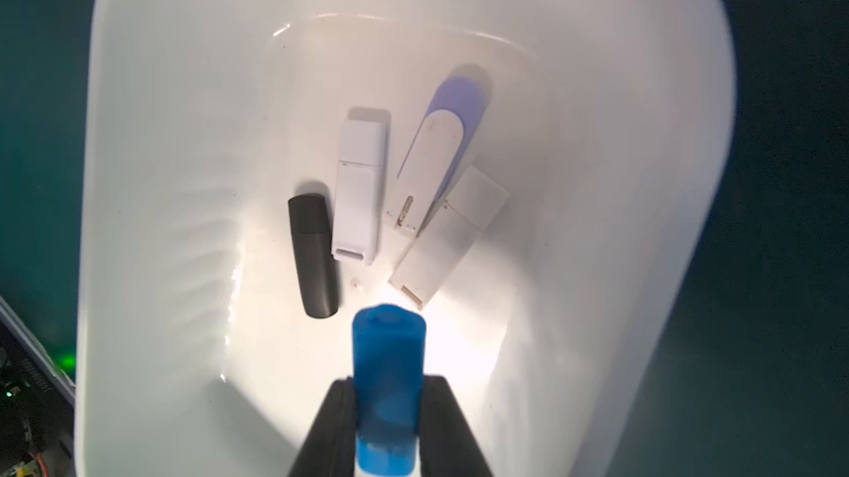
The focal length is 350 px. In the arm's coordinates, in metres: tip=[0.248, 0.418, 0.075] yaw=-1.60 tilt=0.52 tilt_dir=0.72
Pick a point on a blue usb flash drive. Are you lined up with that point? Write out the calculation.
Blue usb flash drive: pixel (388, 368)
Spot straight below the gripper: (375, 408)
Gap right in the image ~ 0.007 m
Gap up in the image ~ 0.017 m
Image right, in the arm's axes = (cos(yaw), sin(yaw)) = (cos(-1.60), sin(-1.60)) = (-0.029, -1.000)
Image up, in the arm's axes = (-sin(yaw), cos(yaw)) = (1.000, -0.029)
Move = gap right * image right + gap up * image up = 0.007 * (-0.029, -1.000) + 0.017 * (1.000, -0.029) = (0.017, -0.007) m
Goal = tip + move = (0.248, 0.418) + (0.017, -0.007) = (0.265, 0.411) m
Distance to move = sqrt(0.017**2 + (-0.007)**2) = 0.018 m
Lined up (within 0.02 m)? 0.018 < 0.02, so yes
